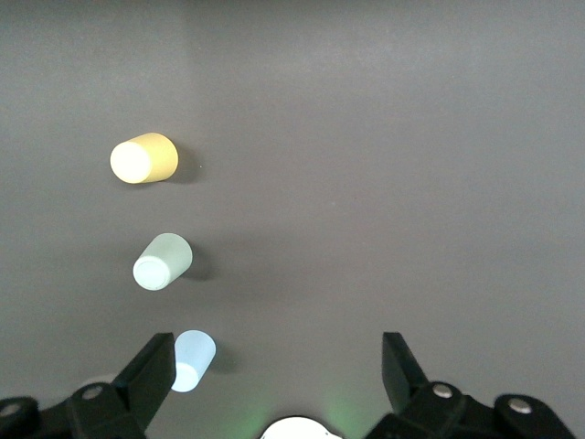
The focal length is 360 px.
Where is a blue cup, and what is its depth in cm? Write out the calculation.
Location: (194, 359)
Endpoints: (192, 390), (196, 330)
Size in the image = √((196 − 192)² + (390 − 330)²) = 60 px
Physical size ≈ 10.3 cm
Depth = focal length × physical size ÷ size in the image = 360 × 10.3 ÷ 60 = 61.8 cm
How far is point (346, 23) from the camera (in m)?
0.506
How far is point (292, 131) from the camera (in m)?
0.548
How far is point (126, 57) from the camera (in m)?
0.521
